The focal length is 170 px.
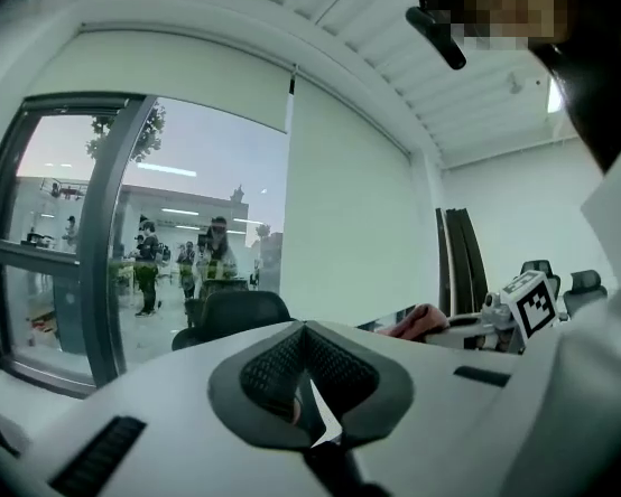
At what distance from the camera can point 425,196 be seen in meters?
1.78

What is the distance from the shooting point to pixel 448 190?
7.540ft

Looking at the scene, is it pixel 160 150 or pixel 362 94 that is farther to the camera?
pixel 362 94

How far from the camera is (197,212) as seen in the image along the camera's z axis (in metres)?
0.68

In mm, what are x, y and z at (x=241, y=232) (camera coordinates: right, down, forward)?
(-334, -78, 781)

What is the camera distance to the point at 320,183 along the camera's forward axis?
0.98m

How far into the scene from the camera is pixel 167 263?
2.052 feet

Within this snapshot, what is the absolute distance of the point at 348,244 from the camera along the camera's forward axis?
1.08m

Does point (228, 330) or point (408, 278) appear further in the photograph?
point (408, 278)

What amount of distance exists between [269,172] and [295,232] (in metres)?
0.35

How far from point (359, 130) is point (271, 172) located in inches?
39.97

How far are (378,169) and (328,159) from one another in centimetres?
61.4

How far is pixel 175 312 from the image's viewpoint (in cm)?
63.5

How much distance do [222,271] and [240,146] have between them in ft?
2.11

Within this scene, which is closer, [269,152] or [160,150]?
[160,150]

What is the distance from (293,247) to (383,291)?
879 mm

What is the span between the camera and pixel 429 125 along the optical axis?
1711 mm

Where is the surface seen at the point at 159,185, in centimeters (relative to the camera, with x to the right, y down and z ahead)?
(-67.1, -27.7, 56.8)

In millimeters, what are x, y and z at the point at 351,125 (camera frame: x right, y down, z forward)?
(359, -1042, 1227)

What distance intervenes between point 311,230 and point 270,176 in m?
0.36

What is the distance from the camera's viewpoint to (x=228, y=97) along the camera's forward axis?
25.91 inches

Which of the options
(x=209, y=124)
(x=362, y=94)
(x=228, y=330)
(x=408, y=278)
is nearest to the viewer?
(x=228, y=330)

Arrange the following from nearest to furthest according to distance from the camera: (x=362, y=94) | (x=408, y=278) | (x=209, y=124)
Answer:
(x=209, y=124)
(x=362, y=94)
(x=408, y=278)
